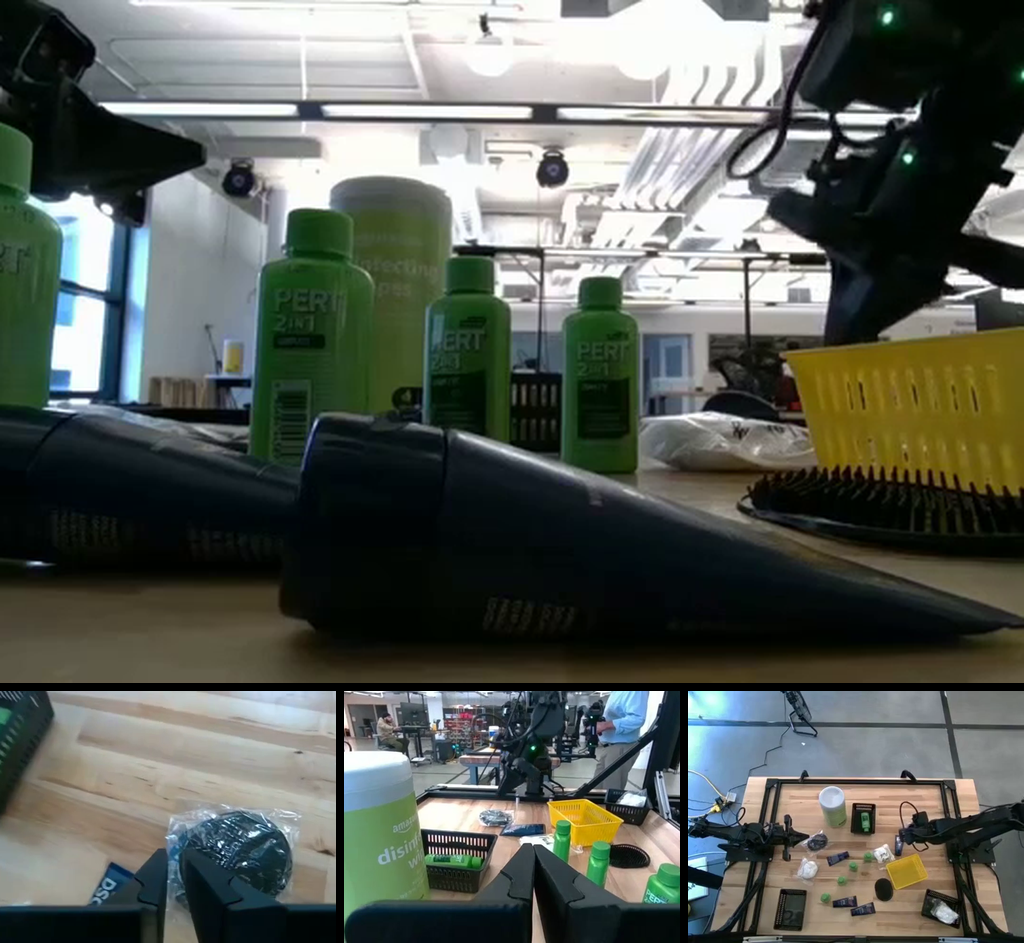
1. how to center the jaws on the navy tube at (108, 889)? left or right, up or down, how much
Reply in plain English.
Move 4.9 centimetres left and 6.1 centimetres down.
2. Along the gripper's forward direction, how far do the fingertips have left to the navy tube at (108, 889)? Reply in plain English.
About 5.2 centimetres along the axis.
